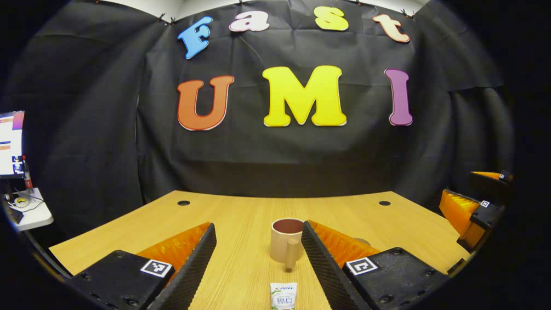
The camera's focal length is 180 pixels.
**camera to the light wooden desktop near (x=240, y=225) distance pls
1) 888 millimetres
2) 453 millimetres
3) 231 millimetres**
2

**Give me the range from the camera to the beige handled cup near (x=287, y=240).
1) 275 millimetres
2) 536 millimetres**
1

**Find which of the spot at (x=274, y=202) and the spot at (x=402, y=213) lies farther from the camera.
1) the spot at (x=274, y=202)
2) the spot at (x=402, y=213)**
1

**What's the depth of the spot at (x=364, y=241) in this frame?
1) 117 millimetres
2) 589 millimetres
3) 344 millimetres
4) 200 millimetres**
3

**From the camera, how far is the spot at (x=219, y=201)?
1) 628 millimetres
2) 400 millimetres**
1

**Give me the range from the camera to the spot at (x=192, y=202).
1) 2111 millimetres
2) 314 millimetres
3) 1118 millimetres
4) 592 millimetres**
4

